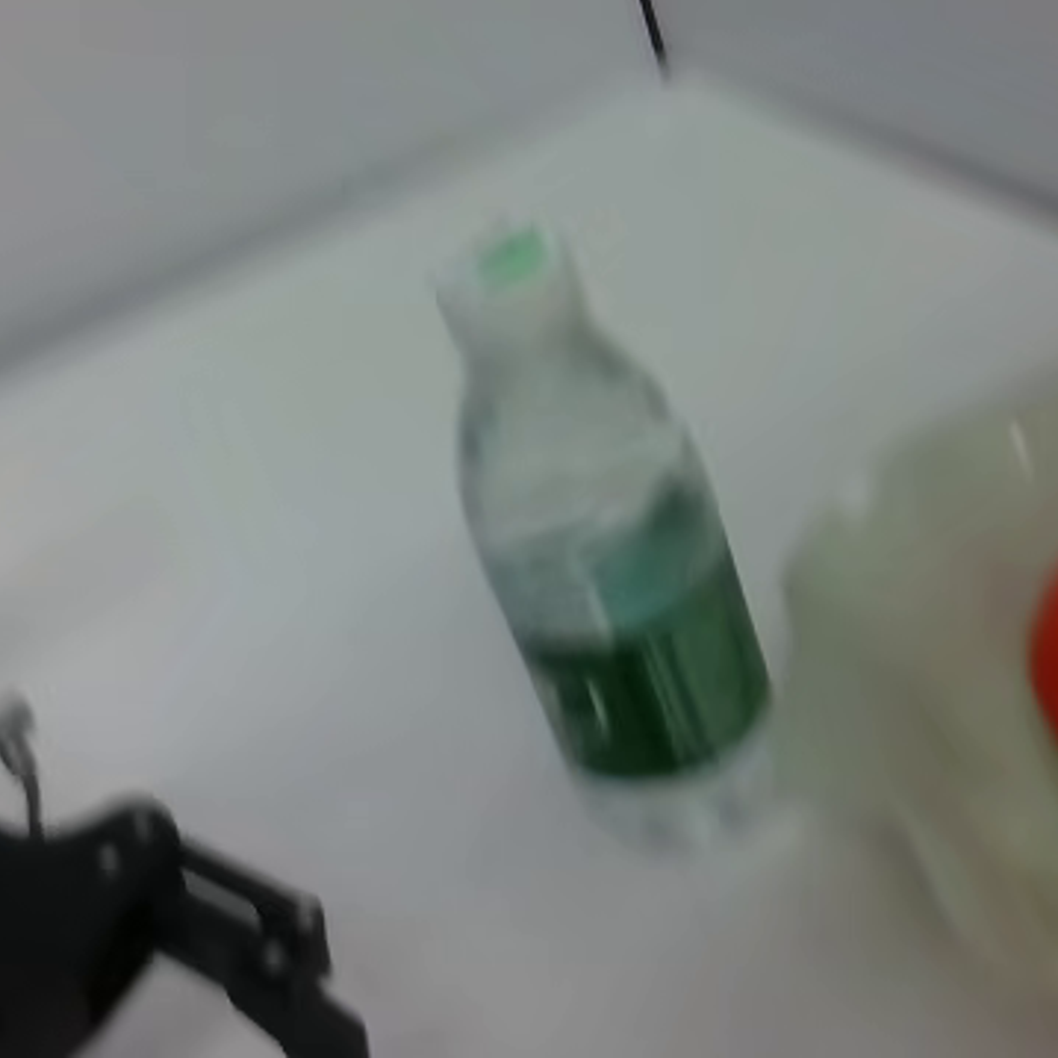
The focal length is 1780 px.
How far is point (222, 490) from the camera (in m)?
0.702
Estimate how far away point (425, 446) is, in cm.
68.5
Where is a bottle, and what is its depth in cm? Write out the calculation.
Pixel: (593, 514)
Edges: (489, 581), (710, 492)
Apparent size = √((710 - 489)² + (581 - 492)²) = 238 px
True size ≈ 5.8 cm
Depth = focal length × true size / apparent size = 1780 × 5.8 / 238 = 43.4 cm
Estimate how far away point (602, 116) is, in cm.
90.6
